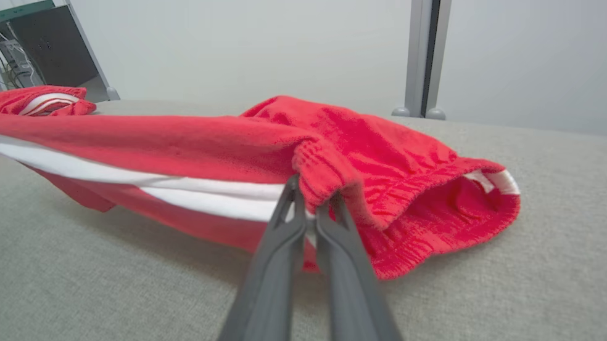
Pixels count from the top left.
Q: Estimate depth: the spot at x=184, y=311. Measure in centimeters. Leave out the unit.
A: 17.8
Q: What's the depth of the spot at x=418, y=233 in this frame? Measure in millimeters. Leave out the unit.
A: 179
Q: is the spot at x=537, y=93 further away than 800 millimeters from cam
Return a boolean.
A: false
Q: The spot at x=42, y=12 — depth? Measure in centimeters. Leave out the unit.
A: 157.2
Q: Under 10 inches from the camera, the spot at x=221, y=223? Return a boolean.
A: true
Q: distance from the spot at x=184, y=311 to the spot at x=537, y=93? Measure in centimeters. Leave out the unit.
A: 63.4
